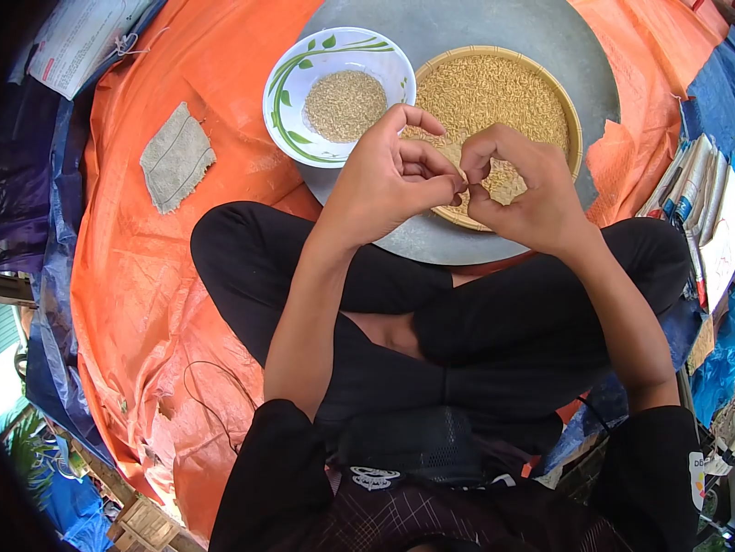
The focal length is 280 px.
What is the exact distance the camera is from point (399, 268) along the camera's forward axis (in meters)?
0.387

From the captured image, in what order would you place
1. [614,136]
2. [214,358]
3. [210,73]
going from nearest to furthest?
[614,136] → [210,73] → [214,358]

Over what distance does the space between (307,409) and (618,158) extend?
59.4 cm

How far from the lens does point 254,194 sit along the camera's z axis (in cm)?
42.5

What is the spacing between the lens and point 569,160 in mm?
304

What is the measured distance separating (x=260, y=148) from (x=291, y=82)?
0.130m

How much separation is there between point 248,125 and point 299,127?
4.98 inches

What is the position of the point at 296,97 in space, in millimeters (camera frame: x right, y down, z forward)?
(-112, -257, 344)

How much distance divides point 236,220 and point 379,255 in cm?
19.6

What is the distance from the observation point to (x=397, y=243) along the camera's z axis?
1.298 feet

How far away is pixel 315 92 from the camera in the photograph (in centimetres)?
35.3

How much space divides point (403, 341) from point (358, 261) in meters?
0.126

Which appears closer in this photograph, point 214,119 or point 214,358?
point 214,119

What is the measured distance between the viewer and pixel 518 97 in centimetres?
29.5

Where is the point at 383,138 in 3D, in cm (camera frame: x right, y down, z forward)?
(1.0, -10.3, 19.5)

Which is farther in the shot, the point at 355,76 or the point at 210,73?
the point at 210,73

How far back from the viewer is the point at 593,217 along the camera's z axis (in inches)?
13.58

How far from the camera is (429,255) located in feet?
1.261

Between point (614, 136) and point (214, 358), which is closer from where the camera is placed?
point (614, 136)

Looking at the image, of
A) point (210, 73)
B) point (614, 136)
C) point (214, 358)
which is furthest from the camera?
point (214, 358)

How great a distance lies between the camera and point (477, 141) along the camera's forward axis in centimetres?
16.1

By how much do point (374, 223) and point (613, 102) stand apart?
39.7cm

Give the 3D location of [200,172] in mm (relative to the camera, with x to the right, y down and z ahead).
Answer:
(-313, -182, 429)
